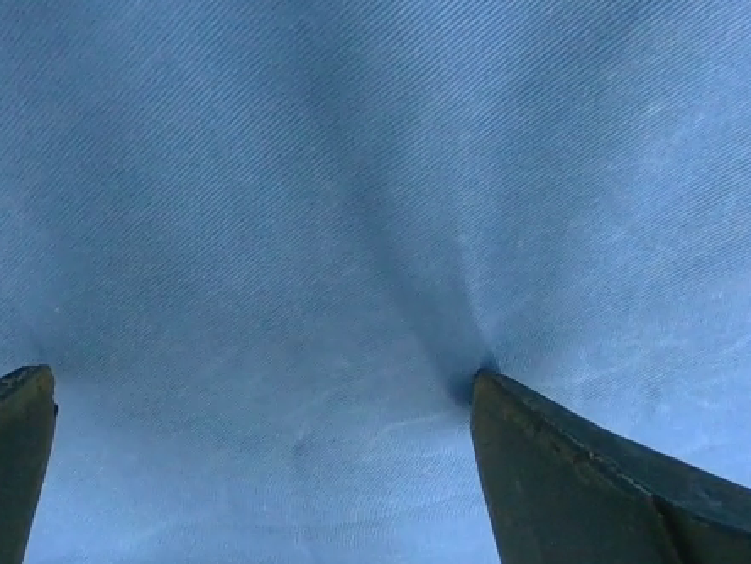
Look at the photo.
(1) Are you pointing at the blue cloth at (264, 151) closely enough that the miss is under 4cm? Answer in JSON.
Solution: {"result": false}
